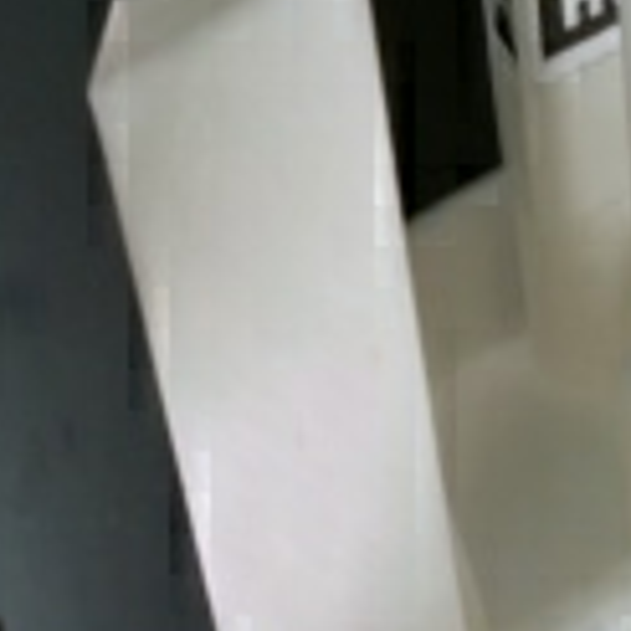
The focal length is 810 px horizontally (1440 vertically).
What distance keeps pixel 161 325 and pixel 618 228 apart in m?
0.11

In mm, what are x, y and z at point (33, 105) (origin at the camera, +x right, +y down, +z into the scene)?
(-66, -28, 187)

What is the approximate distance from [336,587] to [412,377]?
0.02m

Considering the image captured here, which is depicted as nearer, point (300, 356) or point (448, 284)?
point (300, 356)

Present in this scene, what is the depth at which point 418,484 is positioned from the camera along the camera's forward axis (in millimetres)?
108

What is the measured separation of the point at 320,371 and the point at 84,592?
13.5 cm

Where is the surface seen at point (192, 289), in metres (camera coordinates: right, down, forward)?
(-0.015, -0.002, 0.096)

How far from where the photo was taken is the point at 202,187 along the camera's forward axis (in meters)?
0.09

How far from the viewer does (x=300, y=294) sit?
0.324 feet

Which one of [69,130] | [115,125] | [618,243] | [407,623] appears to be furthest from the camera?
[69,130]

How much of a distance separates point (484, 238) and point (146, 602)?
10.4 centimetres

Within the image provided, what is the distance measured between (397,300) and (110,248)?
0.373ft

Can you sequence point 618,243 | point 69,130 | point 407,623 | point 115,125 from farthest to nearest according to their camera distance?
point 69,130
point 618,243
point 407,623
point 115,125

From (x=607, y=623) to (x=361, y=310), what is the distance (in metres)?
0.05

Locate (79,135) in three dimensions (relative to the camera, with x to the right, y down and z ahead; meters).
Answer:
(-0.056, -0.024, 0.190)

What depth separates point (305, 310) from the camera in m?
0.10

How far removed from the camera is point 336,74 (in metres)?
0.09

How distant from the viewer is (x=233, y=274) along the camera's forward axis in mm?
97

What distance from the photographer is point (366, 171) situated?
0.317 feet

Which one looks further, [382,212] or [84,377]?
[84,377]

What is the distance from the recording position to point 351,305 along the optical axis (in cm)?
10.0

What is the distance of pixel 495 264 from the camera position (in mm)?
197

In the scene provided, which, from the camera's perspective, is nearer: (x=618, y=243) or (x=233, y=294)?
(x=233, y=294)
